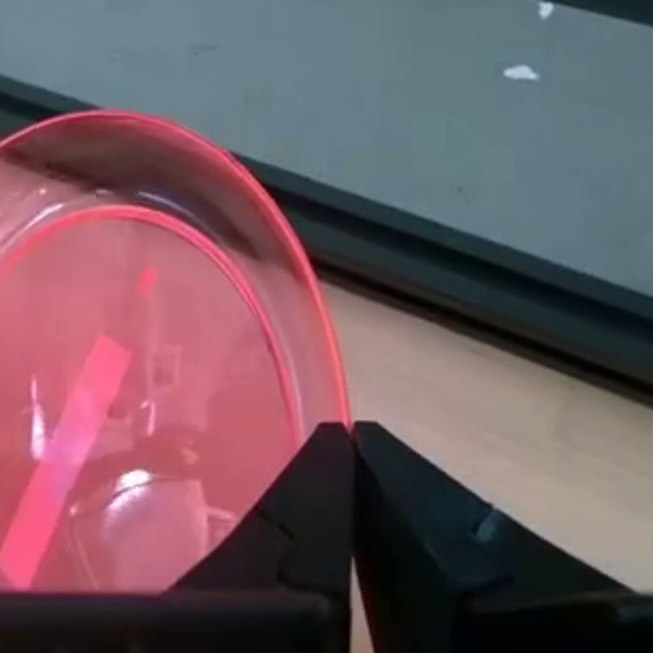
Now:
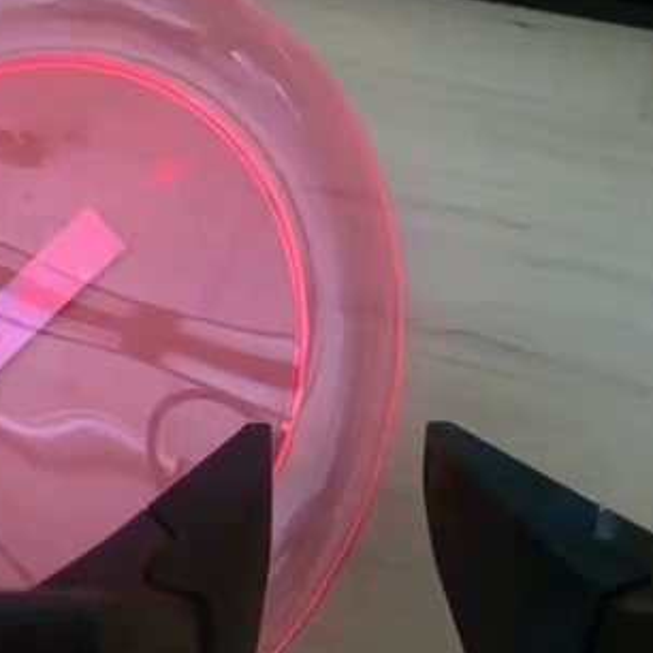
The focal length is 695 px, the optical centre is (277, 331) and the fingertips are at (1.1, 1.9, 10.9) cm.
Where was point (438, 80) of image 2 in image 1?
[421, 381]
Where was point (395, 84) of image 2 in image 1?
[391, 377]
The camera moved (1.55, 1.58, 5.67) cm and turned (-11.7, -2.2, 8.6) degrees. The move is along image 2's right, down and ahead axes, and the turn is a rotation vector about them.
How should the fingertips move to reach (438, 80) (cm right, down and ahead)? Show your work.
In image 1: (421, 381)
Lens distortion: small
Without the rotation = (421, 381) rotated by (11.7, 2.2, -8.6) degrees = (446, 214)
Disparity in y = 214 - 80 = 134 px
Pixels from centre = 214 - 331 = -117 px
Depth = (focal length * move down - pixels from centre * move ahead) / disparity = (695 * 1.58 - (-117) * 5.67) / 134 = (1098.1 - (-663.39)) / 134 = 1761.49 / 134 = 13.1 cm
Right of the camera = (x - centre x) * depth / focal length = (438 - 277) * 13.1 / 695 = 3.0 cm
Down from the camera = (y - centre y) * depth / focal length = (80 - 331) * 13.1 / 695 = -4.7 cm
From the fingertips = (right, down, depth) - fingertips = (3.0, -4.7, 13.1) - (1.1, 1.9, 10.9) = (1.9, -6.6, 2.2) cm
Between the fingers? no
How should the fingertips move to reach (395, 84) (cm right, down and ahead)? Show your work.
In image 1: (391, 377)
Lens distortion: small
Without the rotation = (391, 377) rotated by (11.7, 2.2, -8.6) degrees = (415, 215)
Disparity in y = 215 - 84 = 131 px
Pixels from centre = 215 - 331 = -116 px
Depth = (focal length * move down - pixels from centre * move ahead) / disparity = (695 * 1.58 - (-116) * 5.67) / 131 = (1098.1 - (-657.72)) / 131 = 1755.82 / 131 = 13.4 cm
Right of the camera = (x - centre x) * depth / focal length = (395 - 277) * 13.4 / 695 = 2.3 cm
Down from the camera = (y - centre y) * depth / focal length = (84 - 331) * 13.4 / 695 = -4.8 cm
From the fingertips = (right, down, depth) - fingertips = (2.3, -4.8, 13.4) - (1.1, 1.9, 10.9) = (1.2, -6.7, 2.5) cm
Between the fingers? no
